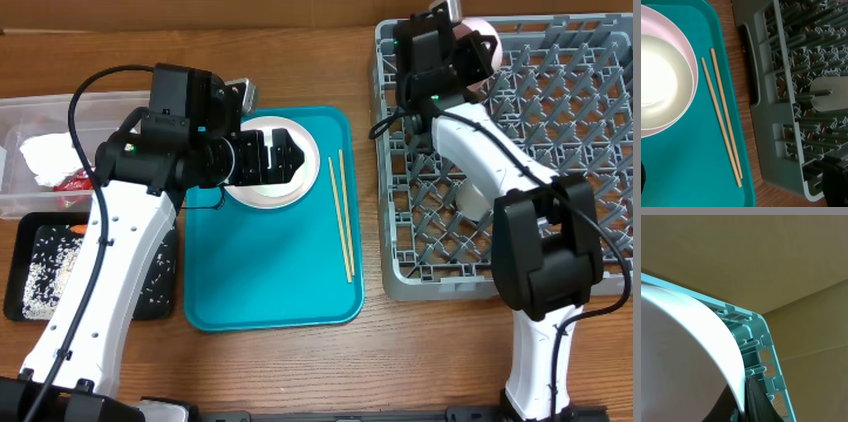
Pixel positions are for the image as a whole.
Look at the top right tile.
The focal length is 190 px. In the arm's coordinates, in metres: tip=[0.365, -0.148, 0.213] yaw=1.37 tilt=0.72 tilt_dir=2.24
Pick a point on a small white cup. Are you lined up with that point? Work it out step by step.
Small white cup: at (840, 94)
Going straight down, the gripper lands at: (663, 134)
Offset right in the picture ≈ 0.292 m
Offset up in the picture ≈ 0.073 m
Picture right, in the arm's axes = (cos(yaw), sin(yaw)) = (cos(1.37), sin(1.37)) = (0.199, 0.980)
Picture up, in the arm's axes = (-sin(yaw), cos(yaw)) = (-0.980, 0.199)
Move = offset right * picture right + offset up * picture up = 0.292 * (0.199, 0.980) + 0.073 * (-0.980, 0.199) = (-0.013, 0.301) m
New position = tip + move = (0.365, -0.148) + (-0.013, 0.301) = (0.352, 0.153) m
Length of the move = sqrt((-0.013)^2 + 0.301^2) = 0.301 m
Lined up (within 0.02 m)? 0.301 >= 0.02, so no
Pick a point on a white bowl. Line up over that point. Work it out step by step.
White bowl: at (641, 80)
Going straight down, the gripper lands at: (663, 134)
Offset right in the picture ≈ -0.034 m
Offset up in the picture ≈ 0.079 m
Picture right, in the arm's axes = (cos(yaw), sin(yaw)) = (cos(1.37), sin(1.37)) = (0.199, 0.980)
Picture up, in the arm's axes = (-sin(yaw), cos(yaw)) = (-0.980, 0.199)
Move = offset right * picture right + offset up * picture up = -0.034 * (0.199, 0.980) + 0.079 * (-0.980, 0.199) = (-0.084, -0.018) m
New position = tip + move = (0.365, -0.148) + (-0.084, -0.018) = (0.281, -0.166) m
Length of the move = sqrt((-0.084)^2 + (-0.018)^2) = 0.086 m
Already lined up (within 0.02 m)? 0.086 >= 0.02, so no
